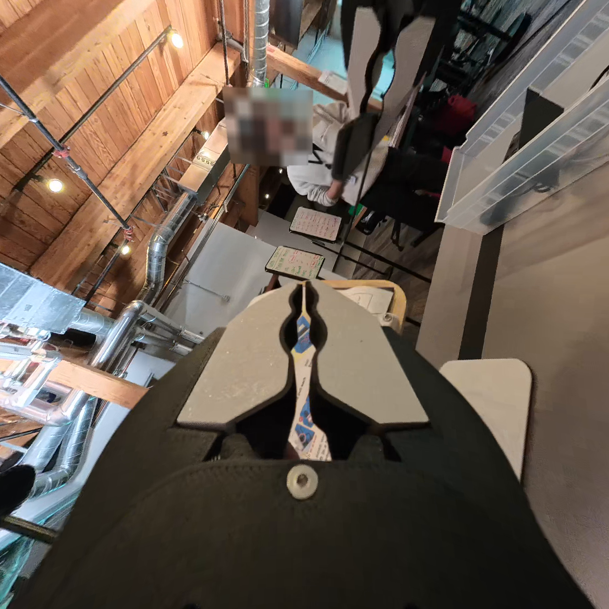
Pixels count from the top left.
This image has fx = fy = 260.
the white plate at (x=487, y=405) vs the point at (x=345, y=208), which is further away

The point at (x=345, y=208) is more distant.

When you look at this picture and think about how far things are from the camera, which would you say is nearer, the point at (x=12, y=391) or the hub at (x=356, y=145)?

The hub at (x=356, y=145), I think.

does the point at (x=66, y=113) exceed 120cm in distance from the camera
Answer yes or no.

yes

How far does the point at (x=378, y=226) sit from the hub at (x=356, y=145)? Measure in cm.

I'd say 505cm.

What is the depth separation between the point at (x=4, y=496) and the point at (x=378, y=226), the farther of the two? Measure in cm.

Looks like 369cm.

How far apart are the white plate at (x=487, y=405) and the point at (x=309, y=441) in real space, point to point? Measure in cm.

Straight line: 25cm.

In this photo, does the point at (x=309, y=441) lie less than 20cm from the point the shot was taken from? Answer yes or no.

no

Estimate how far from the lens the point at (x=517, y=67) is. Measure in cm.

The depth is 227cm.

